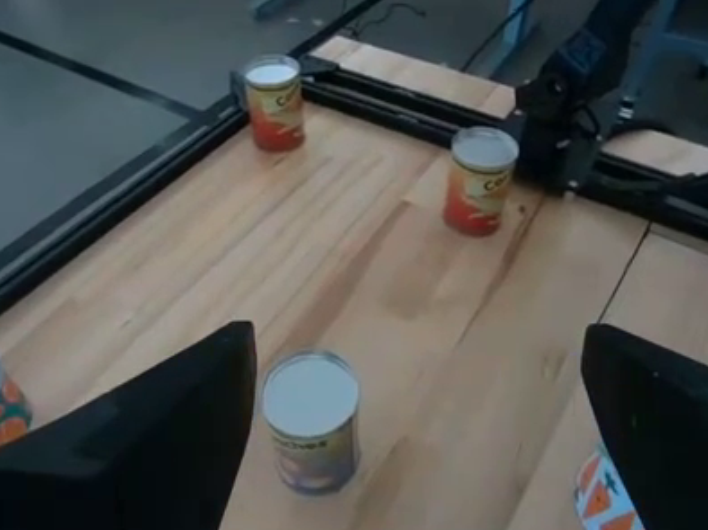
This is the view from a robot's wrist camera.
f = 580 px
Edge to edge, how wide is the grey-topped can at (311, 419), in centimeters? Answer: About 6.0 cm, judging by the image.
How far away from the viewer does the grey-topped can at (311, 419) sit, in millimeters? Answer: Around 385 mm.
